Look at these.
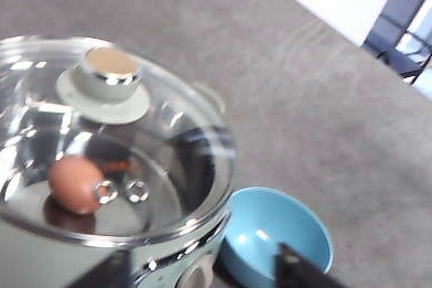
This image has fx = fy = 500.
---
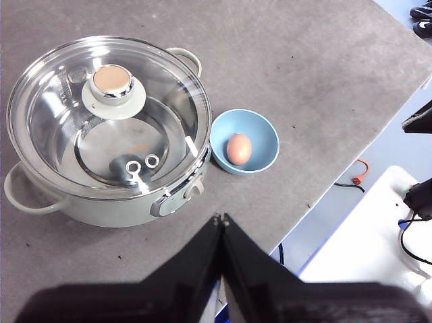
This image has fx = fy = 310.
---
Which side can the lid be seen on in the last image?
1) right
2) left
2) left
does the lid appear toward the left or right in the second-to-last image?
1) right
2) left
2) left
